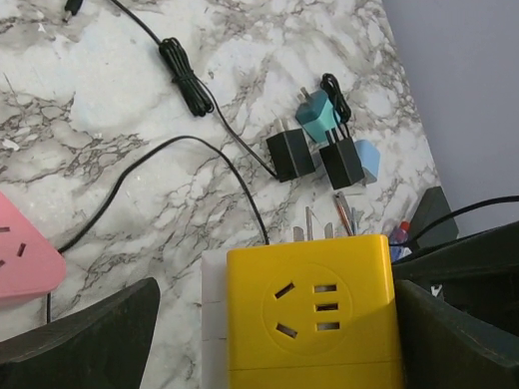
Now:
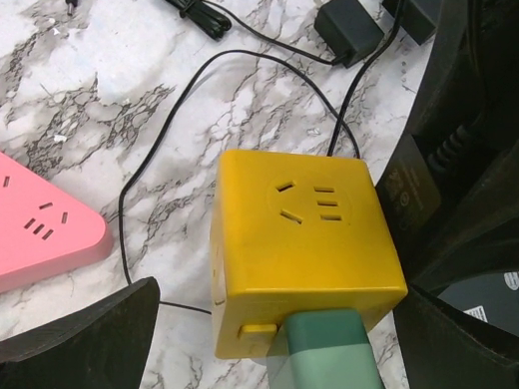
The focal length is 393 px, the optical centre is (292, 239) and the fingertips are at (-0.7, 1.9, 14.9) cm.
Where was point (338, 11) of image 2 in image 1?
[292, 140]
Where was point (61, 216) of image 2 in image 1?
[17, 248]
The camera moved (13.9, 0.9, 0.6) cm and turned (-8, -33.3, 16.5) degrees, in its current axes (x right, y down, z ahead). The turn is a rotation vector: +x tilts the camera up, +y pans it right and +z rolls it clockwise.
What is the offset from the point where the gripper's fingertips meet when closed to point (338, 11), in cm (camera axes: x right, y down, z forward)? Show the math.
Same point in image 1: (292, 140)
Lens distortion: small
Corrected for the turn = (292, 140) rotated by (8, 33.3, -16.5) degrees = (505, 22)
Disparity in x = 505 - 338 = 167 px
Pixels from centre = 505 - 292 = 213 px
Depth = (focal length * move right - pixels from centre * move ahead) / disparity = (393 * 13.9 - 213 * 0.6) / 167 = (5462.7 - 127.8) / 167 = 5334.9 / 167 = 31.9 cm
Right of the camera ≈ 3.8 cm
Down from the camera ≈ -18.7 cm
From the fingertips = (right, down, depth) - fingertips = (3.8, -18.7, 31.9) - (-0.7, 1.9, 14.9) = (4.5, -20.6, 17.0) cm
Between the fingers? no
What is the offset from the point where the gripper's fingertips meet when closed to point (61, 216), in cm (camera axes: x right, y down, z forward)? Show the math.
Same point in image 1: (17, 248)
Lens distortion: small
Corrected for the turn = (17, 248) rotated by (8, 33.3, -16.5) degrees = (282, 230)
Disparity in x = 282 - 61 = 221 px
Pixels from centre = 282 - 292 = -10 px
Depth = (focal length * move right - pixels from centre * move ahead) / disparity = (393 * 13.9 - (-10) * 0.6) / 221 = (5462.7 - (-6)) / 221 = 5468.7 / 221 = 24.7 cm
Right of the camera ≈ -14.7 cm
Down from the camera ≈ -1.4 cm
From the fingertips = (right, down, depth) - fingertips = (-14.7, -1.4, 24.7) - (-0.7, 1.9, 14.9) = (-14.0, -3.3, 9.8) cm
Between the fingers? no
